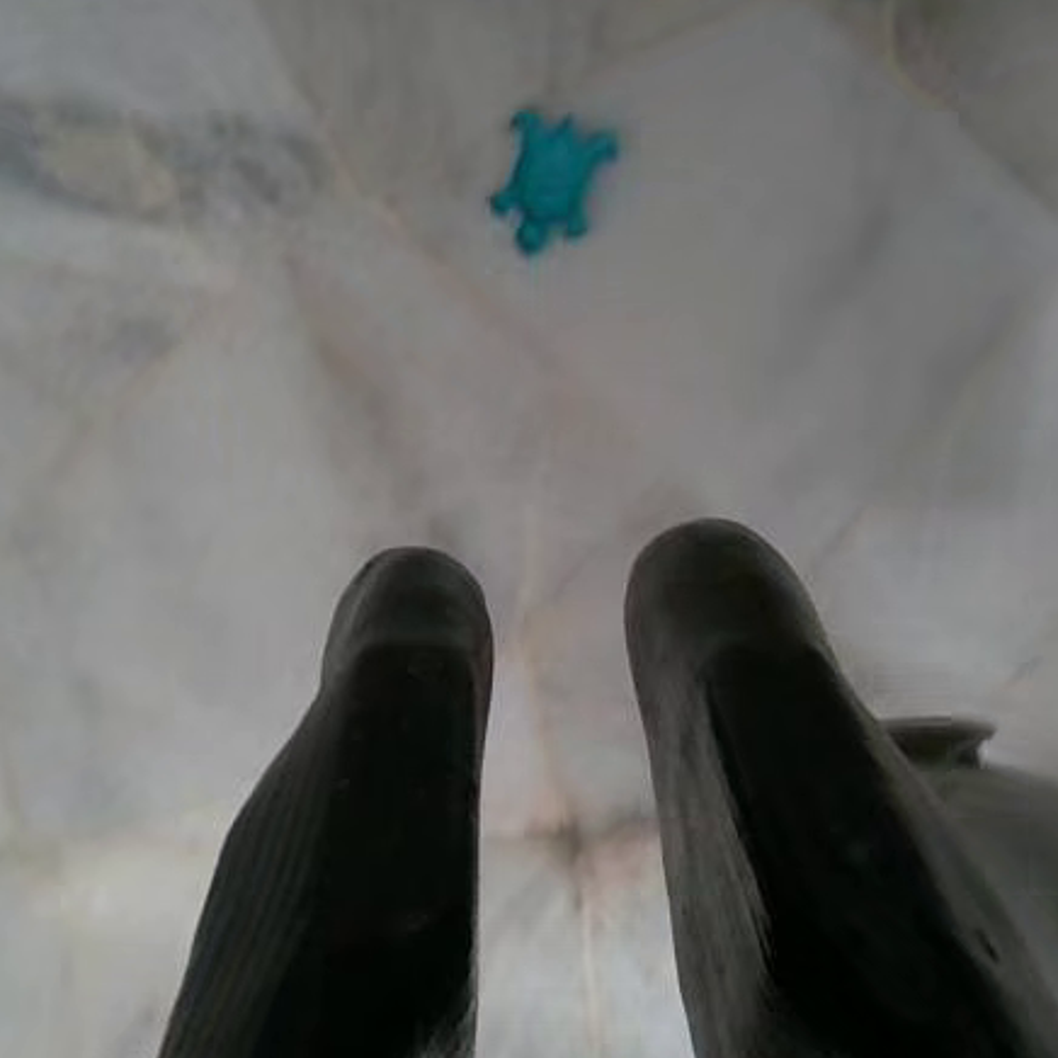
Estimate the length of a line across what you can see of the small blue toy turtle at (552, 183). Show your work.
Physical span ≈ 9.1 cm
Endpoints: (533, 256), (570, 118)
Span in the image = √((570 - 533)² + (256 - 118)²) = 143 px
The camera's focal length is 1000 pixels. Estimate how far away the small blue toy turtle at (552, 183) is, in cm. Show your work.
Distance = focal length × physical span / span in the image = 1000 × 9.1 / 143 = 63.6 cm
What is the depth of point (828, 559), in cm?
64.4
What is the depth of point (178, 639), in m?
0.689
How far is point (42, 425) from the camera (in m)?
0.684
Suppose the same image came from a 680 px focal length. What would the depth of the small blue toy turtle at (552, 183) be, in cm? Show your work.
Distance = focal length × physical span / span in the image = 680 × 9.1 / 143 = 43.3 cm
